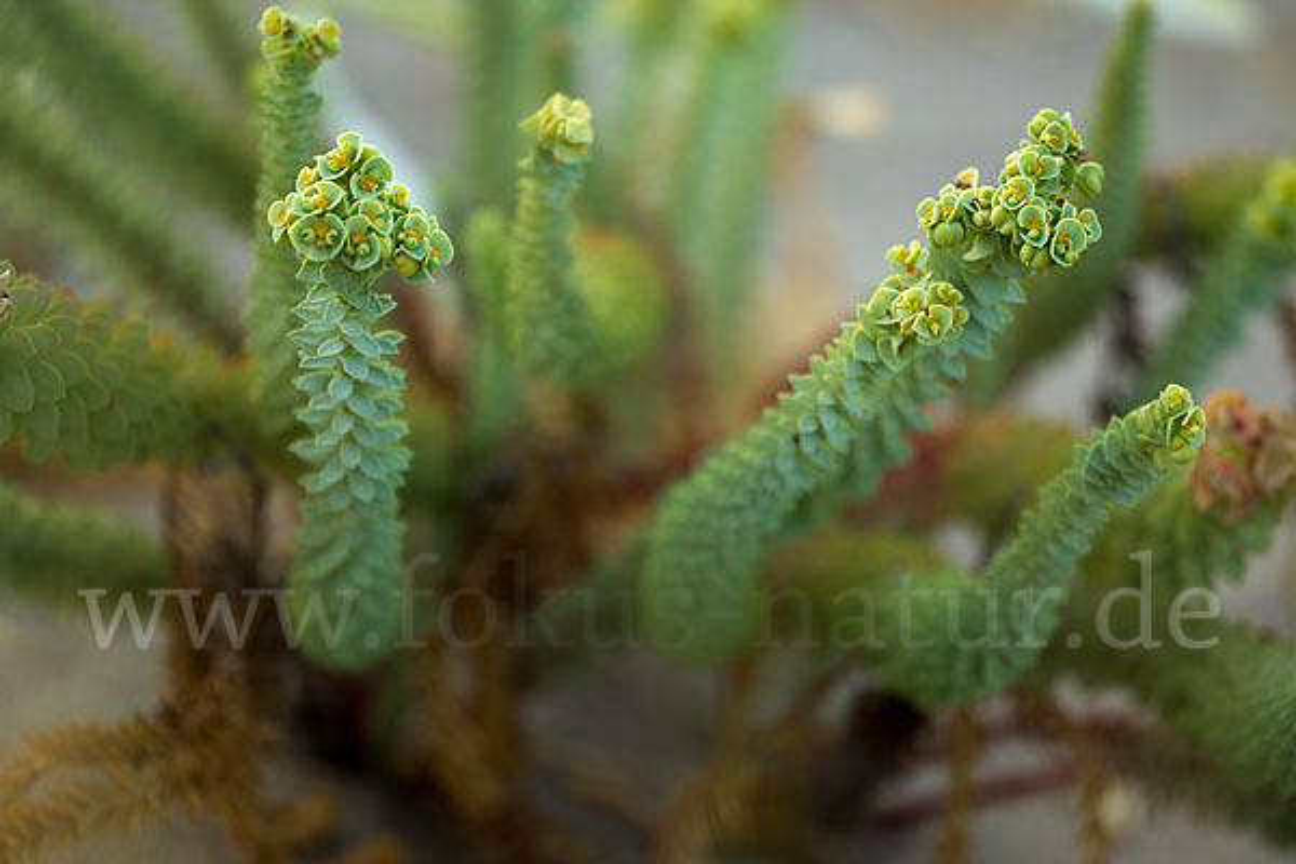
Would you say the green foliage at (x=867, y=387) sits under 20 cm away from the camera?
no
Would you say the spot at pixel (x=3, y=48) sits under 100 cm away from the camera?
yes
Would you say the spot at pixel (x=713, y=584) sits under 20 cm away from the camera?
no
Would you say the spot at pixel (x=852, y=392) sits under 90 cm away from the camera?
yes
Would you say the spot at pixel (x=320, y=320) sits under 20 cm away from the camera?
no
